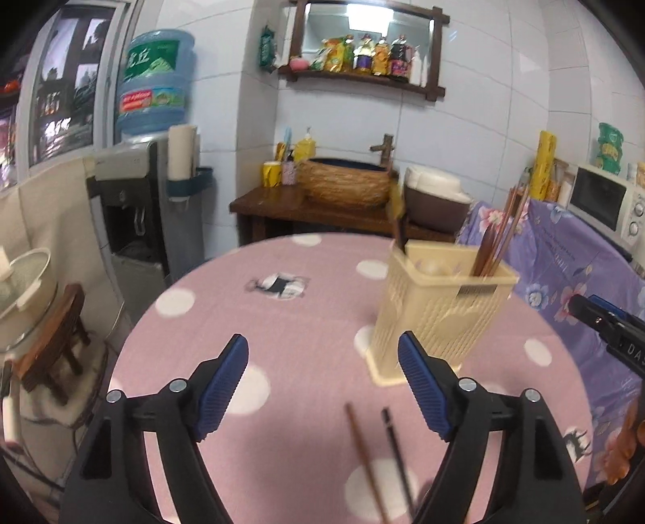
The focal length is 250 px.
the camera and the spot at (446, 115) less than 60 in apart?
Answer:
yes
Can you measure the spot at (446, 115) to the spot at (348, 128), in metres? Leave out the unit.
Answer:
0.497
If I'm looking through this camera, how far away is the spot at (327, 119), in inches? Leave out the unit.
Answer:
40.0
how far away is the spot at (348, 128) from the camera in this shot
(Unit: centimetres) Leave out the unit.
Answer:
102.8
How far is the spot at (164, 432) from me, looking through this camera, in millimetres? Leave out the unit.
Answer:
45
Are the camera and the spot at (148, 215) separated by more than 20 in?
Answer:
yes
